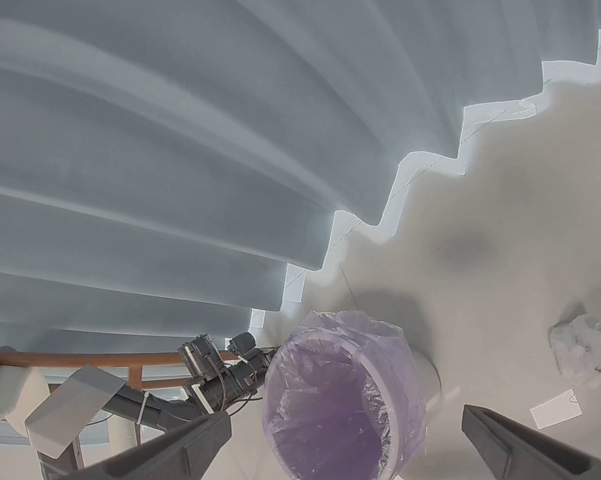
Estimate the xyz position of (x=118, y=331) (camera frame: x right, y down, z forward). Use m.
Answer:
(-0.473, 0.203, 0.550)

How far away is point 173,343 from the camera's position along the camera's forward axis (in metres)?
0.70

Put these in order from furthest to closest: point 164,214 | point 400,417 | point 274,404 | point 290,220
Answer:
point 290,220
point 164,214
point 274,404
point 400,417

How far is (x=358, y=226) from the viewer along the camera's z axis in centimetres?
61.9

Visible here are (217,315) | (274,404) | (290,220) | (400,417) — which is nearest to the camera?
(400,417)

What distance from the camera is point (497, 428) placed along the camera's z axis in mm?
50

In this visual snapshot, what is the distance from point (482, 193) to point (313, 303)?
1.570 ft

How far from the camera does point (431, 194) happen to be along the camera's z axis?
1.625 feet

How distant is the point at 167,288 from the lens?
1.653ft

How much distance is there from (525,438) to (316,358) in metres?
0.32

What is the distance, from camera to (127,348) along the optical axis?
2.011 ft

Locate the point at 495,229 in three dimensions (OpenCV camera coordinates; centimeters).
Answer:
(34.7, -3.5, 37.6)

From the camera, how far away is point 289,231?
1.784 feet

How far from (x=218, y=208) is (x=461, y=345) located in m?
0.49

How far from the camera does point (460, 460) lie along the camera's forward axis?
27.2 cm

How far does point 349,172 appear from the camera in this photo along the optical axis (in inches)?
17.53

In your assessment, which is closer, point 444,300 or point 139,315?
point 444,300

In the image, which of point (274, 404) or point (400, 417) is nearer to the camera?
point (400, 417)

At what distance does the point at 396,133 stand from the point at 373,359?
0.43 m

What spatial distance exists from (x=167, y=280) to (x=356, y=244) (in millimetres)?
433

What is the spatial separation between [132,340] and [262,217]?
52.3 cm

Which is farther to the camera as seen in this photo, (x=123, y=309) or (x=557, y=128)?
(x=123, y=309)

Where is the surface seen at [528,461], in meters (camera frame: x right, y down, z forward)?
(0.060, 0.057, 0.032)
